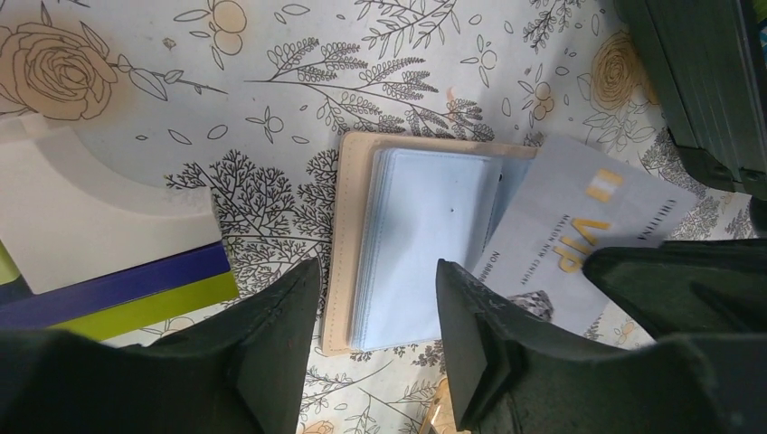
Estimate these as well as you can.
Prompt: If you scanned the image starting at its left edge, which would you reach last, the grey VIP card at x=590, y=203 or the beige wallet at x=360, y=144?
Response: The grey VIP card

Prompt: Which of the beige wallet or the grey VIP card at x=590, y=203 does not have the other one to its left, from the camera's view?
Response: The beige wallet

